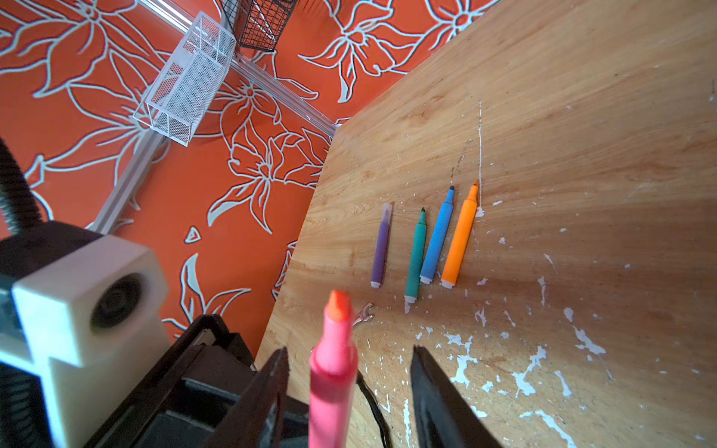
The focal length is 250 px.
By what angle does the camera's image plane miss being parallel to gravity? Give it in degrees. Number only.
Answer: 30
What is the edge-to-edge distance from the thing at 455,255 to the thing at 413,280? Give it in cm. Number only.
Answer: 3.9
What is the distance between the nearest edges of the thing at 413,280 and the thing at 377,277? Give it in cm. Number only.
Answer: 6.2
